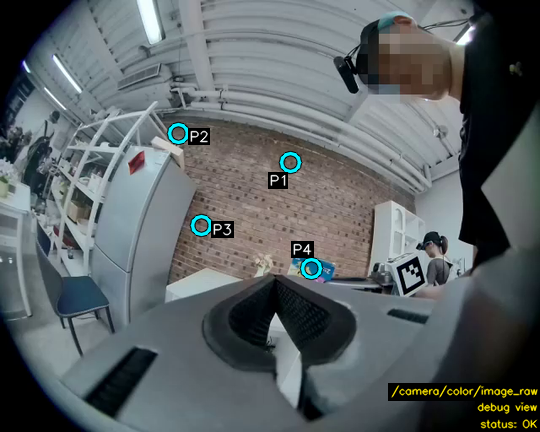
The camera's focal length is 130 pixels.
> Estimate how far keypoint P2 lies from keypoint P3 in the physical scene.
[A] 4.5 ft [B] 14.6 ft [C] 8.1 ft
[A]
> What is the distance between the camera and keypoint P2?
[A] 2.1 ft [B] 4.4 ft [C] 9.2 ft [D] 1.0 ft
[B]
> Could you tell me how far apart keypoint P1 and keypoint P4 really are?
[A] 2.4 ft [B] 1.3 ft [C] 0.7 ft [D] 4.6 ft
[D]
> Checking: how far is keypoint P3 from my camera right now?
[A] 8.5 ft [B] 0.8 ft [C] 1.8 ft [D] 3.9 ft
[D]
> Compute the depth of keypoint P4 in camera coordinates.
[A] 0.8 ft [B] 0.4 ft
[A]
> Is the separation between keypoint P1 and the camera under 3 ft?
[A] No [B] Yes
[A]
